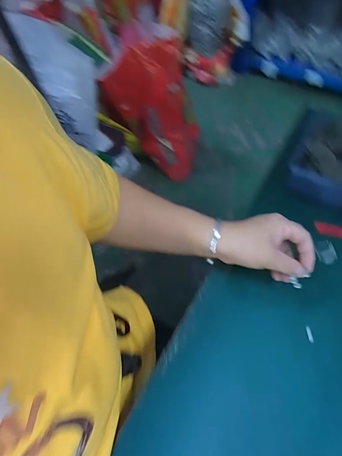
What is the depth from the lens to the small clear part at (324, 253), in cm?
37.5
